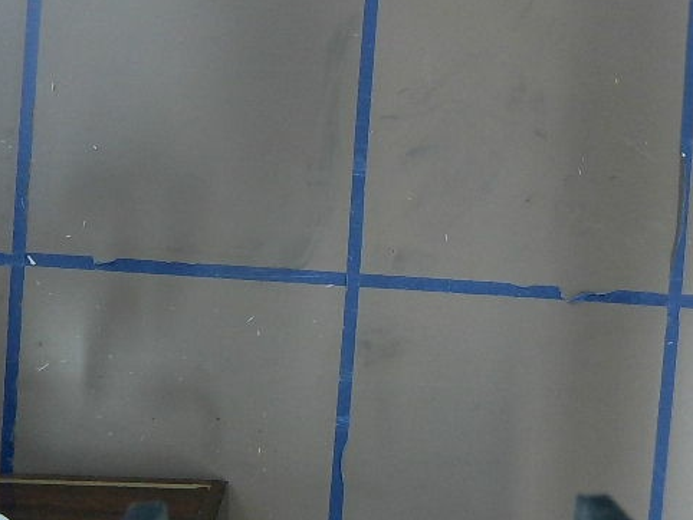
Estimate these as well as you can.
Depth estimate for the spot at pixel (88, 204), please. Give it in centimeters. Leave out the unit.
47.3

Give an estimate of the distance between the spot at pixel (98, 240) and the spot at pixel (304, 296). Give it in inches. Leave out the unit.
6.1

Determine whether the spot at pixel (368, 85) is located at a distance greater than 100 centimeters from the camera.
no

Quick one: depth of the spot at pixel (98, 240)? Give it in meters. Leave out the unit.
0.474

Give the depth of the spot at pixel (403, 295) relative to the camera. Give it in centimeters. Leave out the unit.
48.8

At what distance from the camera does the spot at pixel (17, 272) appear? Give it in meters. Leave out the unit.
0.471

